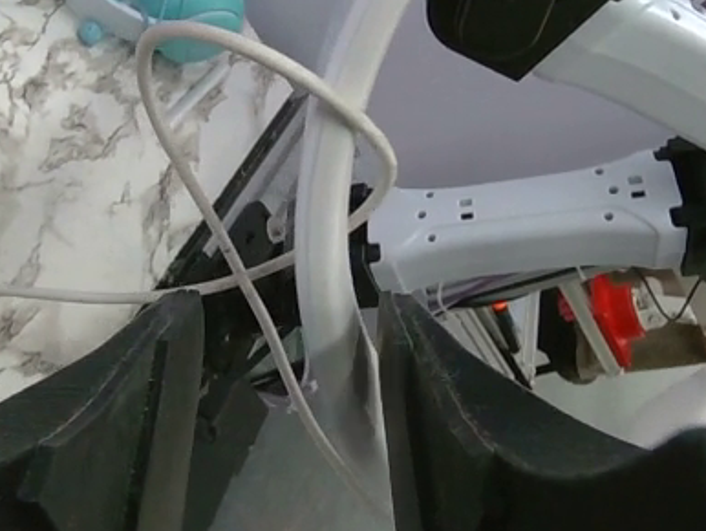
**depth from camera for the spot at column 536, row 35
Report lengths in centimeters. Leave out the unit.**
29.2

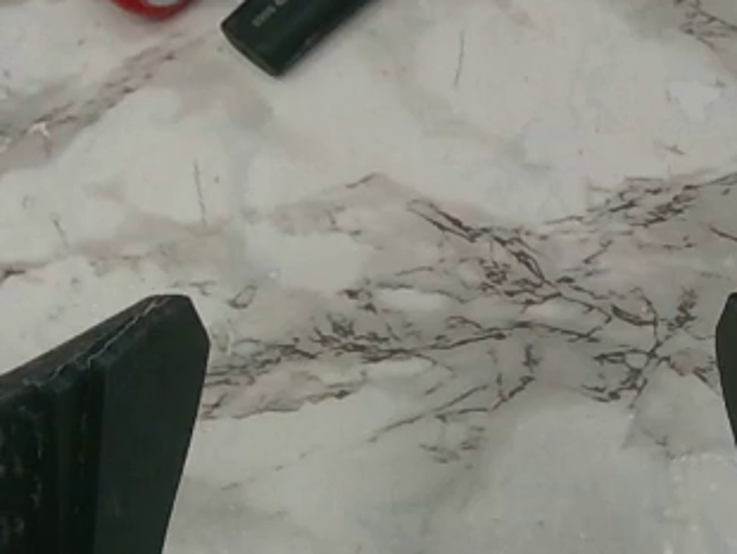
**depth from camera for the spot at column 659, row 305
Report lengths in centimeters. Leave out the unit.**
23.3

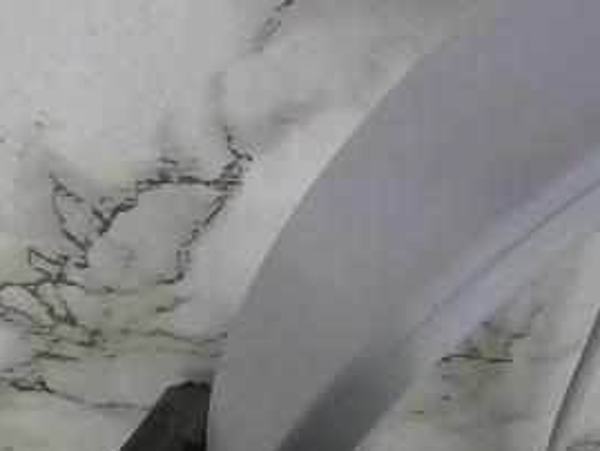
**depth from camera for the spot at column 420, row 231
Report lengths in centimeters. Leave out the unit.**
7.3

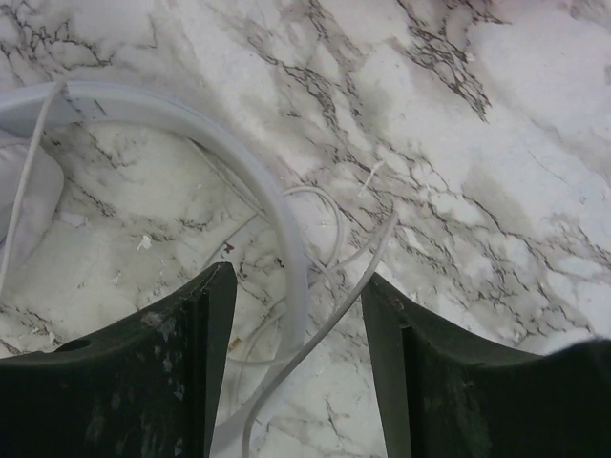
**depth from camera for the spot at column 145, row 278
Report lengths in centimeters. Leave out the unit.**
21.4

